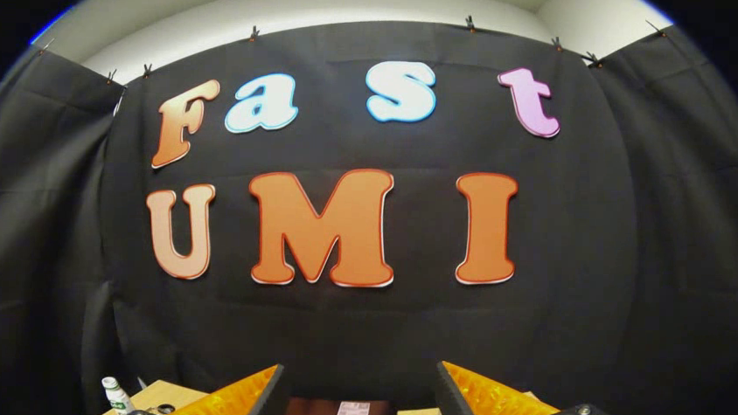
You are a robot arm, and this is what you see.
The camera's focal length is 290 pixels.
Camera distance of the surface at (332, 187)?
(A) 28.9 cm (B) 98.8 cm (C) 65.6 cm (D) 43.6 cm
(C) 65.6 cm
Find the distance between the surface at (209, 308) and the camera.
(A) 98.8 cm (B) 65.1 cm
(B) 65.1 cm
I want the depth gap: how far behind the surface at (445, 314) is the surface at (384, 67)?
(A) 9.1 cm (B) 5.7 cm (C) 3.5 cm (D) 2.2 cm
(A) 9.1 cm
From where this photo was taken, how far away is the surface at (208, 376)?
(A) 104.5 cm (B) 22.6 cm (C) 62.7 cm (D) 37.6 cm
(C) 62.7 cm
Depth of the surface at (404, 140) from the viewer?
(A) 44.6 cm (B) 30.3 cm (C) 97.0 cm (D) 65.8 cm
(D) 65.8 cm
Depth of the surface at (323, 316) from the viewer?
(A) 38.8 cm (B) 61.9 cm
(B) 61.9 cm
